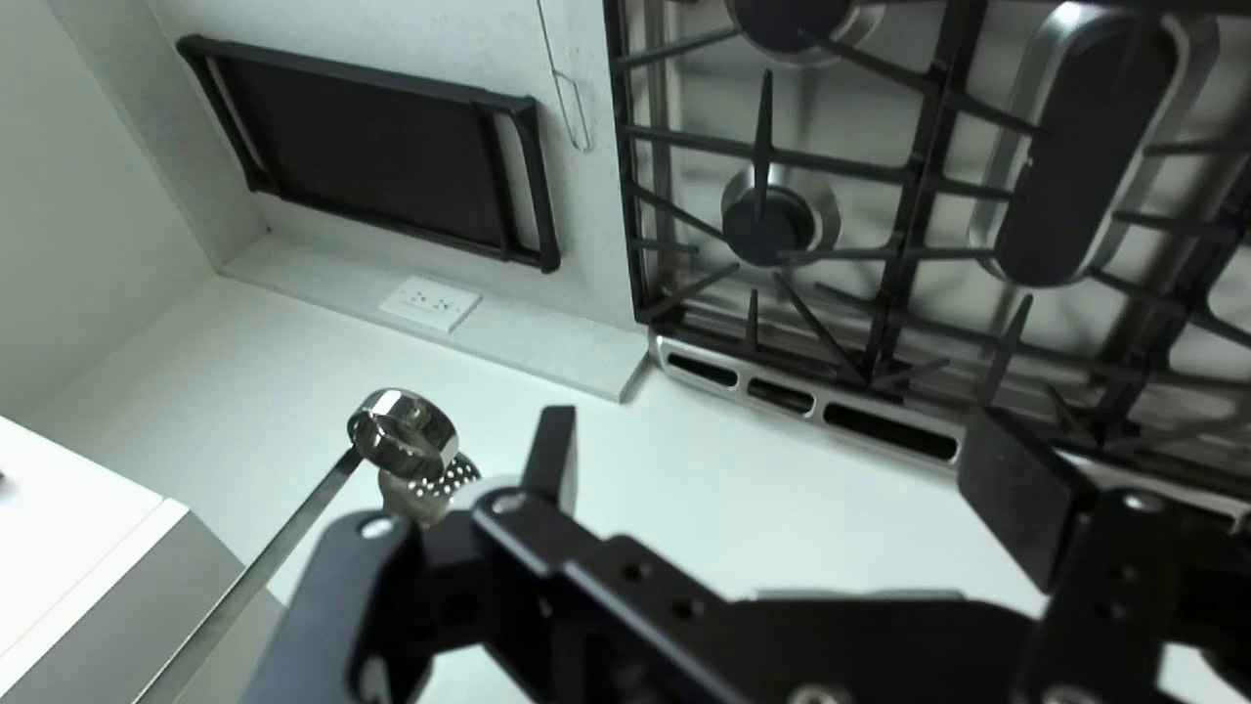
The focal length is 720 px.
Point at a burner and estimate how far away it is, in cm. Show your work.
Pixel: (801, 223)
Endpoints: (724, 218), (839, 213)
Size in pixels = sqrt((839 - 724)^2 + (218 - 213)^2) = 115 px
Physical size ≈ 10.8 cm
Distance = focal length * physical size / size in pixels = 720 * 10.8 / 115 = 67.6 cm
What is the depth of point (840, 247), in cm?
67.8
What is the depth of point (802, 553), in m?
0.727
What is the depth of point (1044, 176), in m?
0.553
